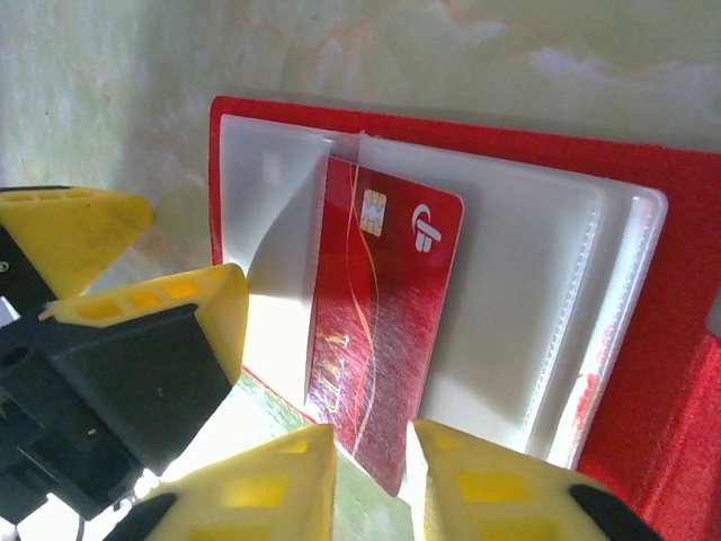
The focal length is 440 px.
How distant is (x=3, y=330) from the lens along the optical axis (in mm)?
110

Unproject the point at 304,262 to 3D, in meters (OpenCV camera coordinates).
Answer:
(-0.019, -0.003, 0.142)

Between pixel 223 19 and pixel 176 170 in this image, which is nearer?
pixel 223 19

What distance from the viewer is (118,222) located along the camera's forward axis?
21.2 centimetres

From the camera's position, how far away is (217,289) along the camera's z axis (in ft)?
0.459

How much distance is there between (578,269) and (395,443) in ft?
0.236

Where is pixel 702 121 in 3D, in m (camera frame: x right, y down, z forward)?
(0.059, -0.026, 0.076)

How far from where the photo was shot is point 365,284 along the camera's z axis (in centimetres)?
12.5

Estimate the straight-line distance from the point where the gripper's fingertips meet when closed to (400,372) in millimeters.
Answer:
31

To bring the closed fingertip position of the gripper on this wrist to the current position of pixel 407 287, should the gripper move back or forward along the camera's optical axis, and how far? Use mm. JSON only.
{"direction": "forward", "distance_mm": 22}

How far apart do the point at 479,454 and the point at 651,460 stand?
0.039 metres

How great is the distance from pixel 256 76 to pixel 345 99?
44 mm

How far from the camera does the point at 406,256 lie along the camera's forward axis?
0.114m

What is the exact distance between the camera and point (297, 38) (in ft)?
0.448

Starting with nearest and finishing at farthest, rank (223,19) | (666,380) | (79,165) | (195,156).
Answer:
(666,380) < (223,19) < (195,156) < (79,165)

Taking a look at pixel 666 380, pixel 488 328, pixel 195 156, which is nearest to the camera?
pixel 666 380

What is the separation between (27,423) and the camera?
11.2cm

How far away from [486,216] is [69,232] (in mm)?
190

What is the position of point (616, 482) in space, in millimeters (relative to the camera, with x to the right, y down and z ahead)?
(52, 44, 90)

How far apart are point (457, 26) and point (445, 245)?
5.1cm

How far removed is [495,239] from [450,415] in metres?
0.047

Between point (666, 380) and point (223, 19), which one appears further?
point (223, 19)

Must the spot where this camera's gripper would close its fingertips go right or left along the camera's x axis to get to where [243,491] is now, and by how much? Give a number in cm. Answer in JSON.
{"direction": "left", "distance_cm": 2.1}

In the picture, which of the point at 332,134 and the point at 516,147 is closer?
the point at 516,147

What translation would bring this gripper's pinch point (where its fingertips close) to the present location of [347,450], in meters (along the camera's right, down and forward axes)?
(-0.007, 0.021, 0.049)

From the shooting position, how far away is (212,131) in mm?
171

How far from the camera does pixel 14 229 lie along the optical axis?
0.182m
